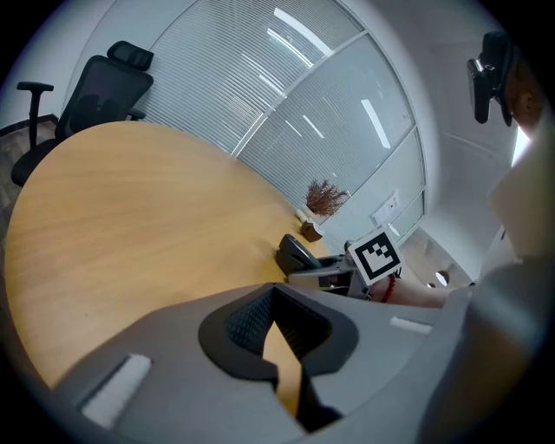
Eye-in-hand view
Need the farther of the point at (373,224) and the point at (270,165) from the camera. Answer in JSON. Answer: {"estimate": "point at (373,224)"}
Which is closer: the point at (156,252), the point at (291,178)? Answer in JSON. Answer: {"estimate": "point at (156,252)"}
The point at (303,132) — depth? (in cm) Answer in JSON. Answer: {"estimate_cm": 83.8}
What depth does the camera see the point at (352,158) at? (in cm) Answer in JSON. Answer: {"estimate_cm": 100.5}
